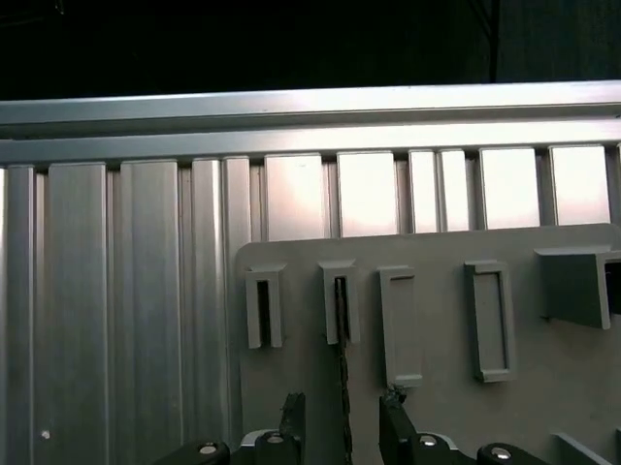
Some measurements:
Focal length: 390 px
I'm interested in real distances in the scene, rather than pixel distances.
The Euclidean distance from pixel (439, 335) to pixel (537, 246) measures 72 mm.
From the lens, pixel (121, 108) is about 208 mm away.
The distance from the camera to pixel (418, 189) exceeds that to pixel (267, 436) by 93 mm.
